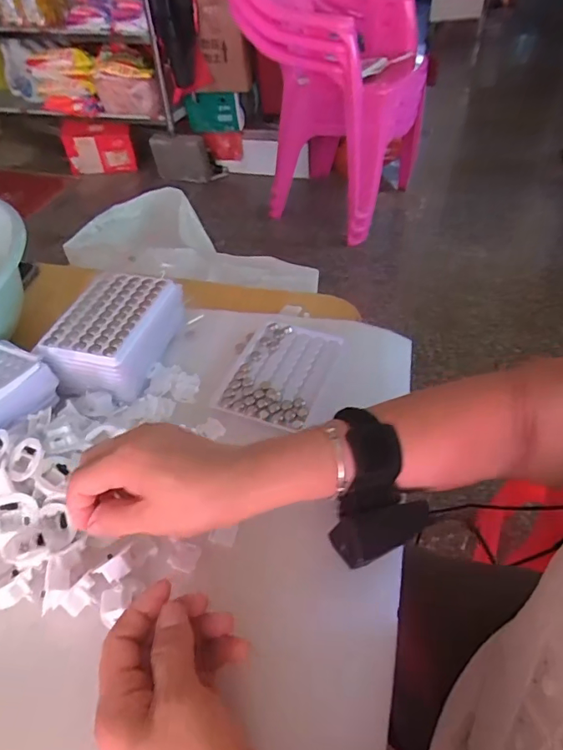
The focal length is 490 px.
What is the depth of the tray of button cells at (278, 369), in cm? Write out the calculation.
Endpoints: (302, 327), (257, 421)
Physical size ≈ 10.0 cm
Apparent size = √((302 − 257)² + (421 − 327)²) = 104 px
Distance = focal length × physical size ÷ apparent size = 490 × 10.0 ÷ 104 = 47.1 cm
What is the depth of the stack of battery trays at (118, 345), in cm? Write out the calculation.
Endpoints: (39, 340), (172, 340)
Physical size ≈ 13.1 cm
Apparent size = 172 − 39 = 133 px
Distance = focal length × physical size ÷ apparent size = 490 × 13.1 ÷ 133 = 48.3 cm
